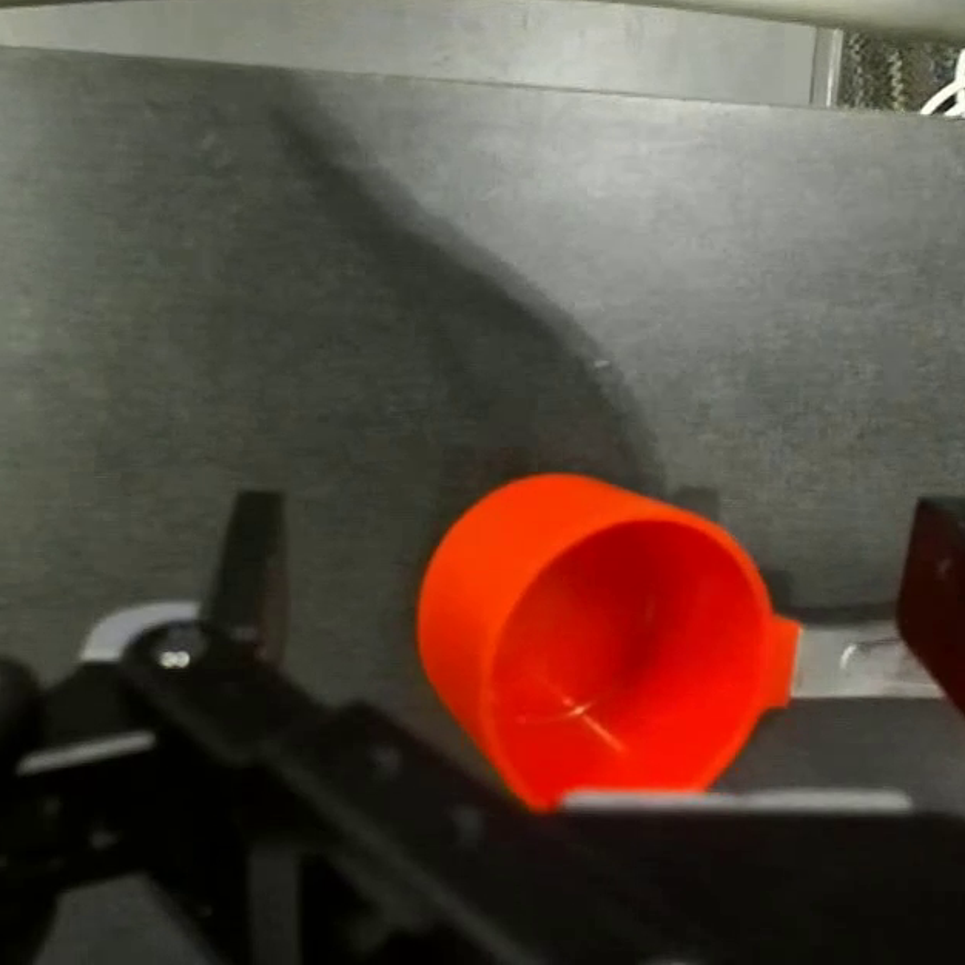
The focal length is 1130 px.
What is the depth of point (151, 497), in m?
0.215
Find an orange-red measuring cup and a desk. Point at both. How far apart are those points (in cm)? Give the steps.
Orange-red measuring cup: at (597, 642), depth ~ 21.3 cm
Desk: at (22, 318), depth ~ 21.1 cm
Offset across the image ~ 12.3 cm
Depth offset = 21.3 - 21.1 = 0.2 cm
Total distance = sqrt(offset across the image**2 + depth offset**2) = sqrt(12.3**2 + 0.2**2) = 12.3 cm
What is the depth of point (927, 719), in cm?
22.3
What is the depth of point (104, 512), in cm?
21.5
